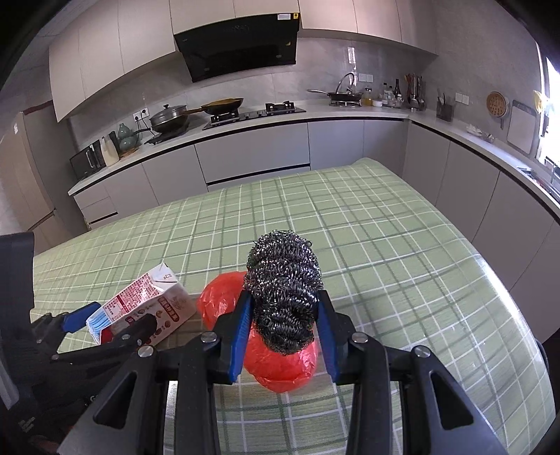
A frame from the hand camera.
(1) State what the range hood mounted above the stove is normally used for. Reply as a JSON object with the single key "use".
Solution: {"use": "drawing away smoke, steam and cooking smells"}
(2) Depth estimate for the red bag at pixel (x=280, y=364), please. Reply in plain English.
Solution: About 0.12 metres from the camera.
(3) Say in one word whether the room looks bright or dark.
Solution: Bright
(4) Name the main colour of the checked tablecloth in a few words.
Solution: Pale green
